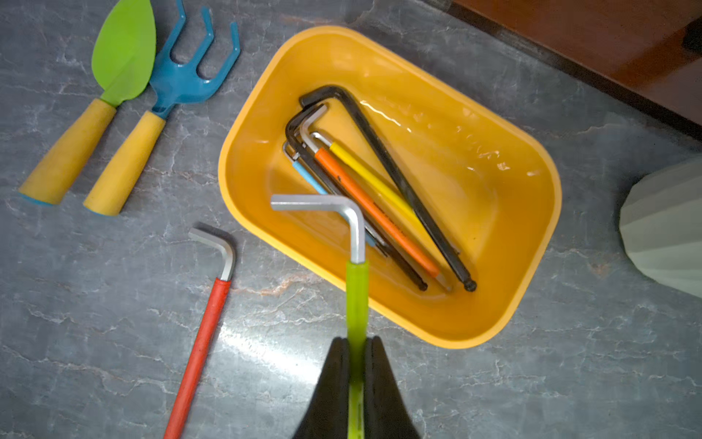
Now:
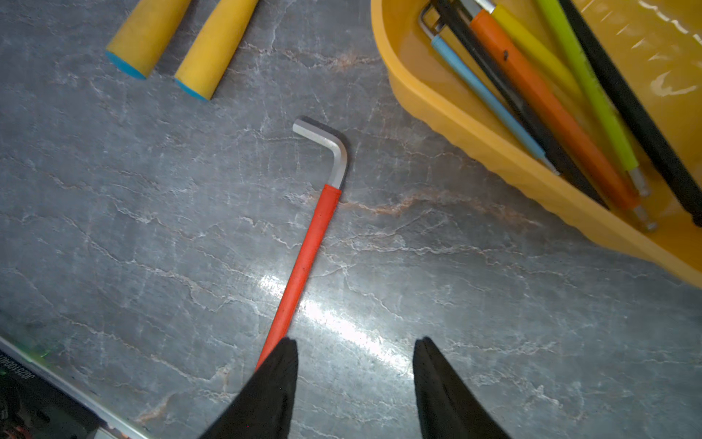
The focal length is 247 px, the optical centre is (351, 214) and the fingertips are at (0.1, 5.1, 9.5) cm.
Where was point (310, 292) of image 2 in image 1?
[211, 367]
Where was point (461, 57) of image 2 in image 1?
[313, 176]
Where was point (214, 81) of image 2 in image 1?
[120, 202]
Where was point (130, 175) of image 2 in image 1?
[44, 281]
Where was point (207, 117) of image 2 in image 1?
[117, 227]
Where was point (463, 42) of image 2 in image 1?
[311, 168]
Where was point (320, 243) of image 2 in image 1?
[216, 325]
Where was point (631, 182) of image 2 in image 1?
[430, 258]
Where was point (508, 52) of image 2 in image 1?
[340, 177]
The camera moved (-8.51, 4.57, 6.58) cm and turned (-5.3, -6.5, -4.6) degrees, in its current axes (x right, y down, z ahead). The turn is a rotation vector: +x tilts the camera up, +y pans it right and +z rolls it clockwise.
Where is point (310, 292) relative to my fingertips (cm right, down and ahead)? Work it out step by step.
In image 1: (211, 367)
Lens distortion: small
Corrected for the turn = (211, 367) rotated by (5.3, 6.5, 4.6) degrees = (242, 320)
Shift in x = 242 - 310 = -68 px
Pixels from centre = 242 - 351 = -109 px
Depth = (focal length × move right - pixels from centre × move ahead) / shift = (247 × (-8.51) - (-109) × 6.58) / (-68) = (-2101.97 - (-717.22)) / (-68) = -1384.75 / (-68) = 20.4 cm
Right of the camera ≈ -3.4 cm
Down from the camera ≈ 6.0 cm
Offset = (right, down, depth) - fingertips = (-3.4, 6.0, 20.4) - (0.1, 5.1, 9.5) = (-3.5, 0.9, 10.9) cm
Between the fingers? no
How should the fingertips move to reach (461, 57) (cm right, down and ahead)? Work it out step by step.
In image 1: (313, 176)
Lens distortion: small
Corrected for the turn = (313, 176) rotated by (5.3, 6.5, 4.6) degrees = (345, 151)
Shift in x = 345 - 461 = -116 px
Pixels from centre = 345 - 351 = -6 px
Depth = (focal length × move right - pixels from centre × move ahead) / shift = (247 × (-8.51) - (-6) × 6.58) / (-116) = (-2101.97 - (-39.48)) / (-116) = -2062.49 / (-116) = 17.8 cm
Right of the camera ≈ 7.9 cm
Down from the camera ≈ -10.6 cm
Offset = (right, down, depth) - fingertips = (7.9, -10.6, 17.8) - (0.1, 5.1, 9.5) = (7.8, -15.7, 8.3) cm
Between the fingers? no
